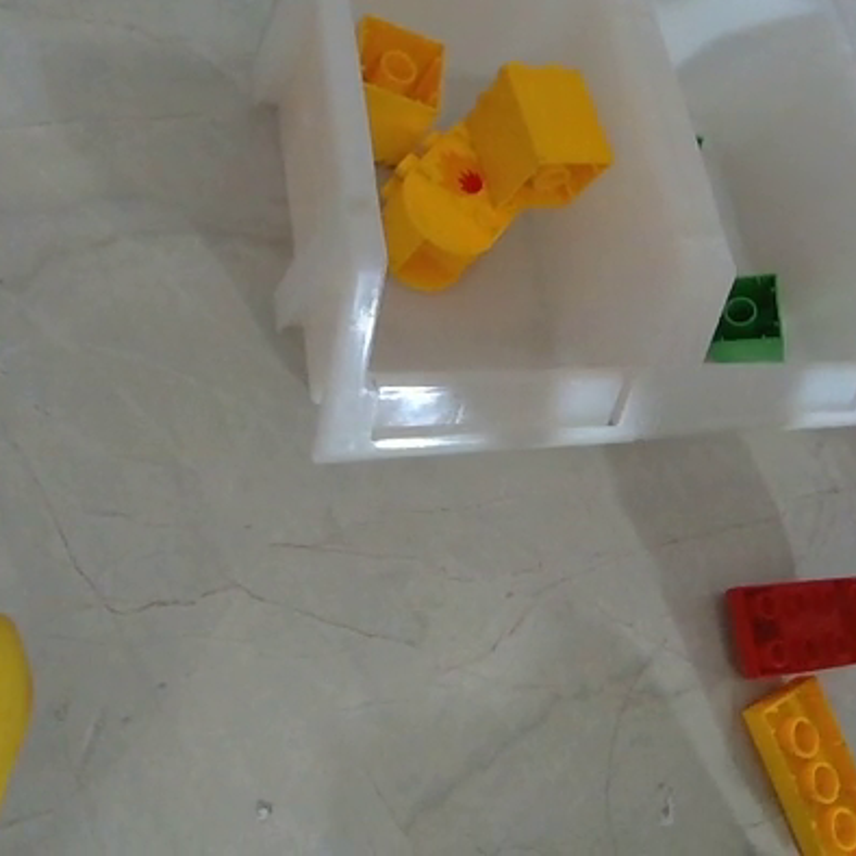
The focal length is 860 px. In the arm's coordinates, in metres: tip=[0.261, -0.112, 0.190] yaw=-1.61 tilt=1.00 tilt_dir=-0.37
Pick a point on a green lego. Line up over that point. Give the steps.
Green lego: at (750, 322)
Going straight down, the gripper lands at: (170, 724)
Gap right in the image ≈ 0.206 m
Gap up in the image ≈ 0.152 m
Image right, in the arm's axes = (cos(yaw), sin(yaw)) = (cos(-1.61), sin(-1.61)) = (-0.039, -0.999)
Image up, in the arm's axes = (-sin(yaw), cos(yaw)) = (0.999, -0.039)
Move = gap right × image right + gap up × image up = 0.206 × (-0.039, -0.999) + 0.152 × (0.999, -0.039) = (0.144, -0.212) m
Target = tip + move = (0.261, -0.112) + (0.144, -0.212) = (0.405, -0.324) m
Distance to move = √(0.144² + (-0.212)²) = 0.256 m
Lined up before the move (within 0.02 m)? 0.256 ≥ 0.02, so no
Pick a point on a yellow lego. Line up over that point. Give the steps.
Yellow lego: at (794, 726)
Going straight down, the gripper lands at: (170, 724)
Gap right in the image ≈ 0.212 m
Gap up in the image ≈ 0.000 m
Image right, in the arm's axes = (cos(yaw), sin(yaw)) = (cos(-1.61), sin(-1.61)) = (-0.039, -0.999)
Image up, in the arm's axes = (-sin(yaw), cos(yaw)) = (0.999, -0.039)
Move = gap right × image right + gap up × image up = 0.212 × (-0.039, -0.999) + 0.000 × (0.999, -0.039) = (-0.008, -0.212) m
Target = tip + move = (0.261, -0.112) + (-0.008, -0.212) = (0.253, -0.324) m
Distance to move = √((-0.008)² + (-0.212)²) = 0.212 m
Lined up before the move (within 0.02 m)? 0.212 ≥ 0.02, so no
